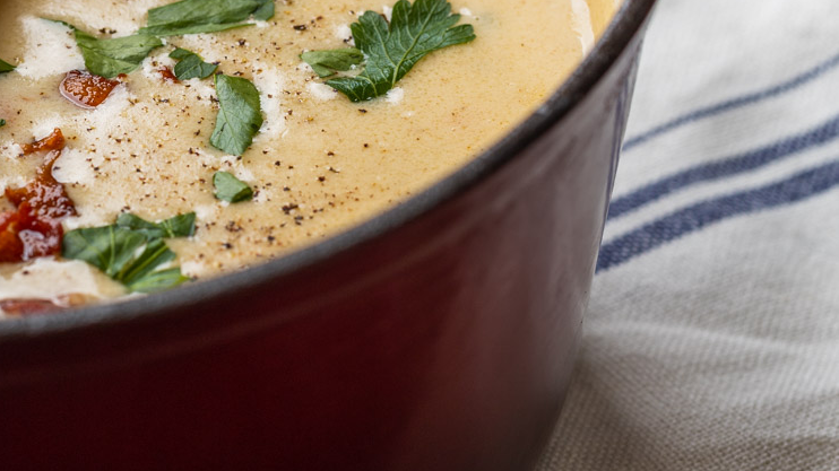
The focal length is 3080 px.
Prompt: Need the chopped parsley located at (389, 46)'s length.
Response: 30 mm

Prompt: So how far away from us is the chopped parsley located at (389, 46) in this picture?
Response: 621 mm

